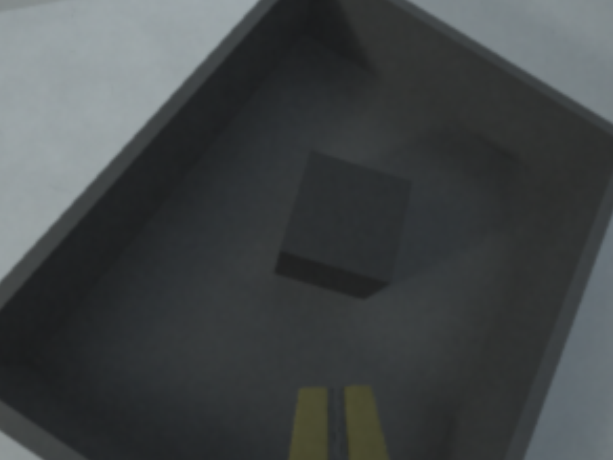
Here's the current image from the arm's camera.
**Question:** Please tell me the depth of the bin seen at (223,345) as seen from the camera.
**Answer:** 0.220 m

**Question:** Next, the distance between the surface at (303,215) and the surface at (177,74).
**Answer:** 0.132 m

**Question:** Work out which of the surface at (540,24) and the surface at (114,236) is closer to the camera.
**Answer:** The surface at (114,236)

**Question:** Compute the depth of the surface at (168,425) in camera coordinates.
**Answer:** 0.208 m

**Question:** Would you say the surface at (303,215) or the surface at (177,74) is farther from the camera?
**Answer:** The surface at (177,74)

